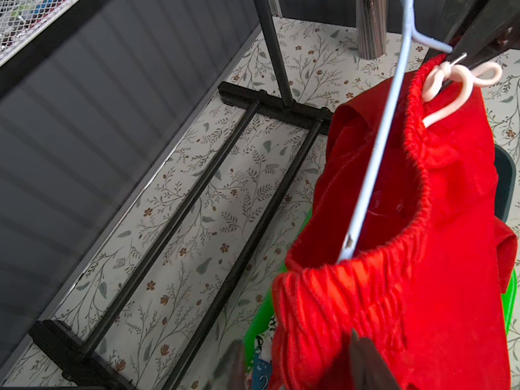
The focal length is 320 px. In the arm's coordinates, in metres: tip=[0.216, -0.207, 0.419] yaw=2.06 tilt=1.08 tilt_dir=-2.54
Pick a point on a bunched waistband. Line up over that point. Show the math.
Bunched waistband: at (335, 298)
Spot straight below the gripper: (298, 353)
Offset right in the picture ~ 0.013 m
Offset up in the picture ~ 0.012 m
Picture right, in the arm's axes = (cos(yaw), sin(yaw)) = (cos(2.06), sin(2.06)) = (-0.470, 0.883)
Picture up, in the arm's axes = (-sin(yaw), cos(yaw)) = (-0.883, -0.470)
Move = offset right * picture right + offset up * picture up = 0.013 * (-0.470, 0.883) + 0.012 * (-0.883, -0.470) = (-0.017, 0.006) m
Goal = tip + move = (0.216, -0.207) + (-0.017, 0.006) = (0.199, -0.201) m
Length of the move = sqrt((-0.017)**2 + 0.006**2) = 0.018 m
Lined up before moving (within 0.02 m)? 0.018 < 0.02, so yes
